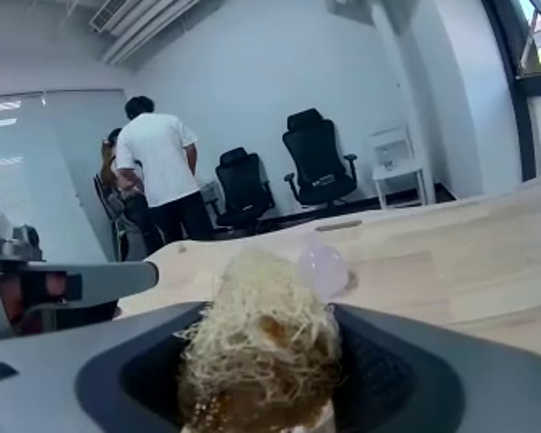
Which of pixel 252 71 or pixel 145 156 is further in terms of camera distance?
pixel 252 71

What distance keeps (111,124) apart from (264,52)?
83.15 inches

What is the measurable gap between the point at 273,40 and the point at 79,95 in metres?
2.354

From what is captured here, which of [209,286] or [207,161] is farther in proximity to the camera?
[207,161]

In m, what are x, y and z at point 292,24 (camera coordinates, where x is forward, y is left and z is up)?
(1.959, -0.231, 1.889)

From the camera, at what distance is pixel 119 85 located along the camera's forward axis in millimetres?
2667

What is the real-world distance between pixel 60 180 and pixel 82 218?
1.569ft

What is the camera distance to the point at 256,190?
2478 millimetres

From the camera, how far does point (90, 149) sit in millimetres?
2371

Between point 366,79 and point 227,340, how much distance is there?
2453 mm

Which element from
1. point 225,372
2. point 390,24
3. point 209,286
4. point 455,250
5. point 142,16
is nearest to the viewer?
point 225,372

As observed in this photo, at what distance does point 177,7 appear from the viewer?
6.319 feet

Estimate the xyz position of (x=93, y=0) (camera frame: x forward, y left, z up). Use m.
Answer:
(1.821, 2.146, 2.523)

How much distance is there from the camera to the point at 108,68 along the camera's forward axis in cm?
248.2

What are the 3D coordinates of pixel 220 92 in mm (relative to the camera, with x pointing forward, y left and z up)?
(2480, 566, 1397)

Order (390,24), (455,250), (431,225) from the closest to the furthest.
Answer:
(455,250)
(431,225)
(390,24)

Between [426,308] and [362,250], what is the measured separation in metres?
0.183

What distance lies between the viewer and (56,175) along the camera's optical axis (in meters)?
2.016

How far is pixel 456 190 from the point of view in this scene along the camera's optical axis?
1622mm

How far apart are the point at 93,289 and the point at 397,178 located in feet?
7.957

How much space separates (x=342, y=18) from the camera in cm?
178.6

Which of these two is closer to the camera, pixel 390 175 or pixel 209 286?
pixel 209 286

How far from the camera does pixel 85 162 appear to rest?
2.318 metres
